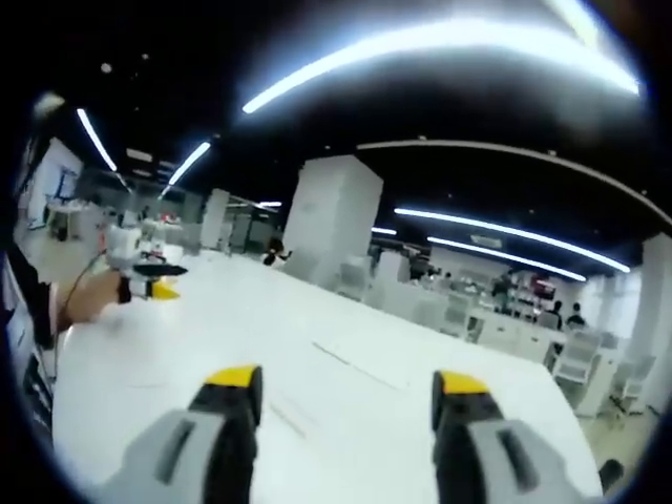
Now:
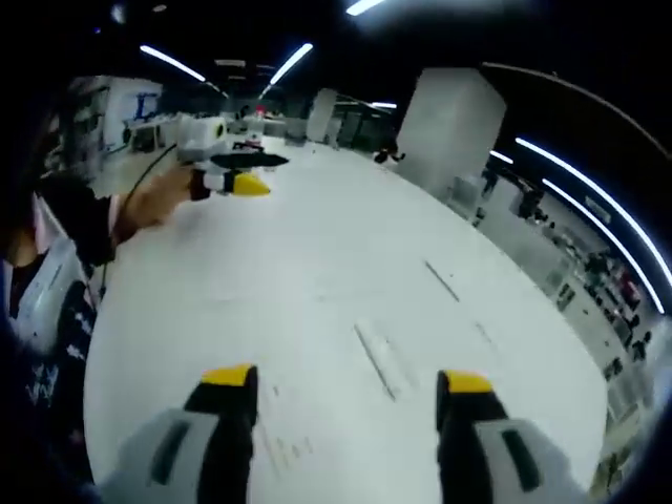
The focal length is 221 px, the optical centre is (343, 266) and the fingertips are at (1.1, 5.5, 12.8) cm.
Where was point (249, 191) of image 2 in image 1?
[164, 296]
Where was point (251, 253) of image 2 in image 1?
[173, 347]
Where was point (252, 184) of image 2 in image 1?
[165, 290]
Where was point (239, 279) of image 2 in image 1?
[168, 367]
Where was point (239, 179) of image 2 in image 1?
[156, 285]
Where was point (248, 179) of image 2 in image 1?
[162, 285]
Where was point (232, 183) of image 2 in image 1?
[151, 289]
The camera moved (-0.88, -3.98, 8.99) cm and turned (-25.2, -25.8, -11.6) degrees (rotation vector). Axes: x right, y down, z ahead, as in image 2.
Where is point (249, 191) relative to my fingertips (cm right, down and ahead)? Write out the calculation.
In image 1: (164, 296)
Lens distortion: too large to triangulate
Depth ≈ 24.5 cm
Right of the camera ≈ -11.6 cm
Down from the camera ≈ -9.3 cm
From the fingertips = (right, down, depth) − fingertips = (-11.6, -9.3, 24.5) − (1.1, 5.5, 12.8) = (-12.7, -14.8, 11.7) cm
Would closing now pinch that exact spot? no
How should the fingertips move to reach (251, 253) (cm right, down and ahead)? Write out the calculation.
In image 1: (173, 347)
Lens distortion: too large to triangulate
Depth ≈ 31.1 cm
Right of the camera ≈ -13.7 cm
Down from the camera ≈ -1.9 cm
From the fingertips = (right, down, depth) − fingertips = (-13.7, -1.9, 31.1) − (1.1, 5.5, 12.8) = (-14.8, -7.4, 18.3) cm
Would closing now pinch that exact spot? no
